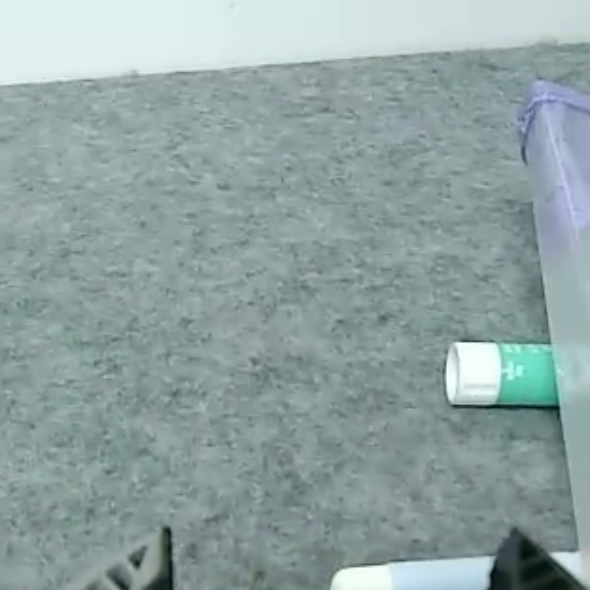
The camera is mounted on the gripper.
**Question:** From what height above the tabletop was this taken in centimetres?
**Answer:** 20.3

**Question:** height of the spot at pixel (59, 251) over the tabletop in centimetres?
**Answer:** 0.0

